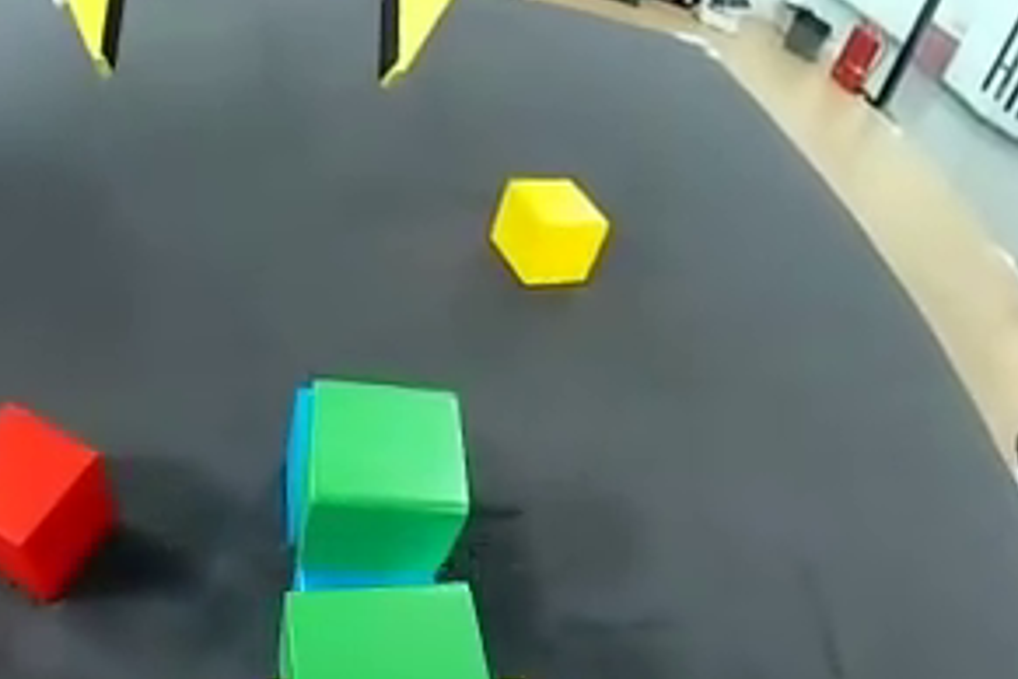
Operator: Name the smaller of the two real objects: the yellow cube at (550, 232) or the green cube at (386, 670).
Robot: the green cube
Operator: To be placed on the red cube at (29, 502), does the green cube at (386, 670) have to go down or up in the frame?
Robot: up
Operator: Which side of the image would the red cube at (29, 502) move toward on its way to the green cube at (386, 670), the left or the right?
Robot: right
Operator: For the red cube at (29, 502) to reach the yellow cube at (550, 232), which vertical direction in the image does it need to move?
Robot: up
Operator: For the green cube at (386, 670) to end up at the yellow cube at (550, 232), does it shift right or left?
Robot: right
Operator: In comparison to the red cube at (29, 502), how is the yellow cube at (550, 232) placed relative to the camera: farther or closer?
Robot: farther
Operator: Imagine the robot picked up the green cube at (386, 670) and placed it at the yellow cube at (550, 232). Would it have moved the object closer to the camera or farther from the camera?
Robot: farther
